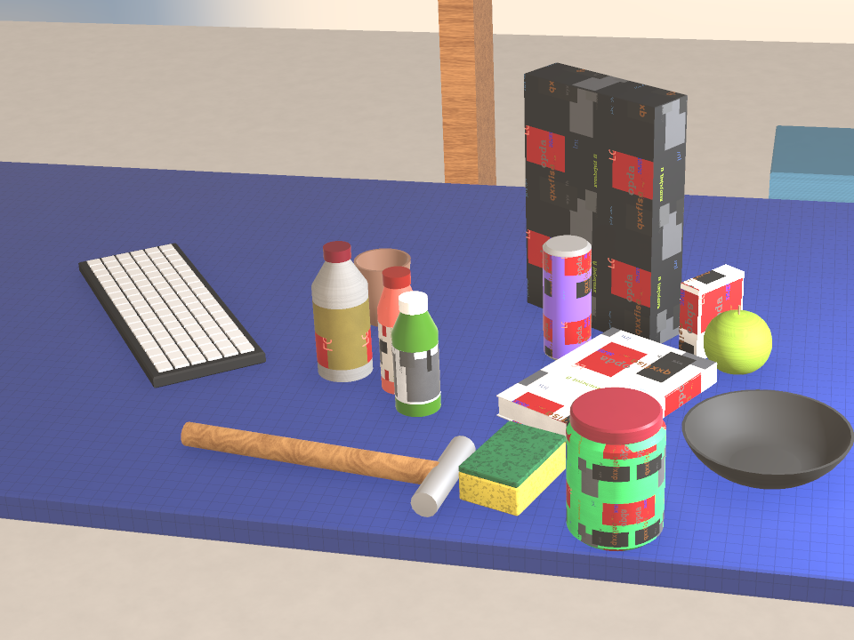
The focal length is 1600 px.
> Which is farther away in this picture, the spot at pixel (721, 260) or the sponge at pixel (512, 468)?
spot at pixel (721, 260)
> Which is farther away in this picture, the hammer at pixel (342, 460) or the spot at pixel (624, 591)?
spot at pixel (624, 591)
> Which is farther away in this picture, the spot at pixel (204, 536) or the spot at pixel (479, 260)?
spot at pixel (479, 260)
